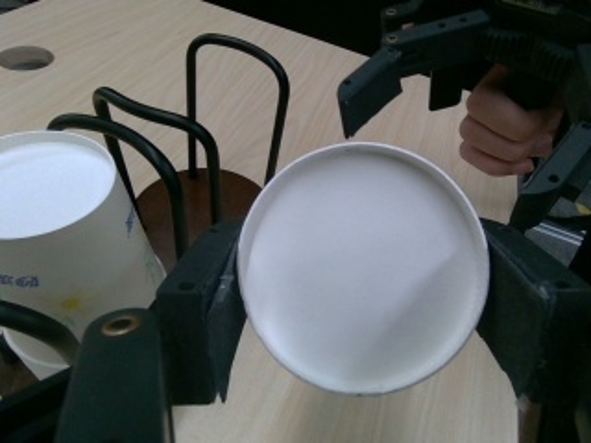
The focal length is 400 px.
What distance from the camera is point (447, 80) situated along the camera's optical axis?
198mm

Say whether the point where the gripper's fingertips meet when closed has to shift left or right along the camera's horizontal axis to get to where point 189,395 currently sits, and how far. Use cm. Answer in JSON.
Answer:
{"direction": "left", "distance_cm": 3.6}

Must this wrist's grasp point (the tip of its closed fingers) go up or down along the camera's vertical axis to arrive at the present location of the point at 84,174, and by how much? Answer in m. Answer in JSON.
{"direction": "up", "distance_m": 0.023}

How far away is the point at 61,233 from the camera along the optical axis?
13.0 cm

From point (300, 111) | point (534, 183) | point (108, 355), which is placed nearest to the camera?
point (108, 355)

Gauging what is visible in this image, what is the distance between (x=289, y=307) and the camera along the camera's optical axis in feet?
0.28

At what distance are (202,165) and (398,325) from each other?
0.29m

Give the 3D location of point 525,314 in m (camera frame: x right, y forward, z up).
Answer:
(0.043, 0.072, -0.017)

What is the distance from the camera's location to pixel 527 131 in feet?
0.65

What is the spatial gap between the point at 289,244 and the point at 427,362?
0.123 ft

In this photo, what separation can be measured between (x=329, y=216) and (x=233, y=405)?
18.1 centimetres

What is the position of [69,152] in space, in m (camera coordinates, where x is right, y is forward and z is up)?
(-0.084, 0.152, 0.026)

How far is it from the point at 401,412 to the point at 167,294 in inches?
8.37

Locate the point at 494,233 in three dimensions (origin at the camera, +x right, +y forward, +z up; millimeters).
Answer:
(45, 88, -3)

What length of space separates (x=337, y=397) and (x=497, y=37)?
20.8 cm

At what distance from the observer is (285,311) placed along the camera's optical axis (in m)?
0.09

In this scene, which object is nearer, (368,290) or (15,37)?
(368,290)

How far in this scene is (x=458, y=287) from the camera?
0.269 ft

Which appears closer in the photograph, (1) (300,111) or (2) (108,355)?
(2) (108,355)

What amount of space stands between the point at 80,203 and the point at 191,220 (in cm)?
15.8

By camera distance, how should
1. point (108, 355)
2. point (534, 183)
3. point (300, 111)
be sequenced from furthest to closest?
point (300, 111)
point (534, 183)
point (108, 355)

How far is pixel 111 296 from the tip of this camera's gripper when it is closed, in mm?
104

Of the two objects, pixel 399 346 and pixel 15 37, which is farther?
pixel 15 37

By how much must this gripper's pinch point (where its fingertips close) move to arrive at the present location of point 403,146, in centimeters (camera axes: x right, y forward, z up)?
(9.6, 29.9, 8.4)

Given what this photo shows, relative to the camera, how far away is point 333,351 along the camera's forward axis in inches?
3.25

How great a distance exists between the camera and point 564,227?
4.216ft

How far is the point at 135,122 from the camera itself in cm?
37.3
